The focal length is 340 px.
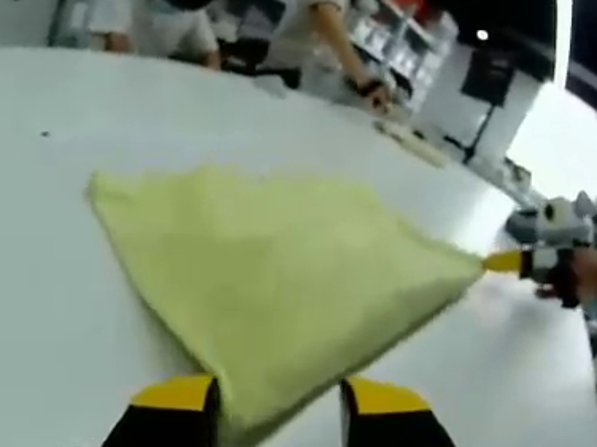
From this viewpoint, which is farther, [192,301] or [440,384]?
[440,384]

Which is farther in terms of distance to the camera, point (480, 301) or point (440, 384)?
point (480, 301)

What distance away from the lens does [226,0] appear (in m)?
2.261

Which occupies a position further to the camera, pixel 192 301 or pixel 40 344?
pixel 192 301

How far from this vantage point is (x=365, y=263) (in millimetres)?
286

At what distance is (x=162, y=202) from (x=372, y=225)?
0.223m

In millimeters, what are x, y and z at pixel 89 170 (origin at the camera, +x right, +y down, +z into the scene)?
(-174, -46, 243)

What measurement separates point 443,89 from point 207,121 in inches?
207.69

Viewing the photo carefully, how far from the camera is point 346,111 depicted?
4.180 feet

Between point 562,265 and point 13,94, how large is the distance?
73.3cm

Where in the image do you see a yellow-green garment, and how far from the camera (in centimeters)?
[269, 273], 22.1 centimeters

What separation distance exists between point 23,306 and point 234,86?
0.791 m

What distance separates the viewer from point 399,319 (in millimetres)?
241

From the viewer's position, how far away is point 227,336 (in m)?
0.164

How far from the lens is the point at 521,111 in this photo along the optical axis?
4428 millimetres

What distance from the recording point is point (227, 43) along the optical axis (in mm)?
2201

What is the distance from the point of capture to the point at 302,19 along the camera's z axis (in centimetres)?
126.6

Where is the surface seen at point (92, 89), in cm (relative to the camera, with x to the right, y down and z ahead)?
(-30.8, -20.8, 41.7)
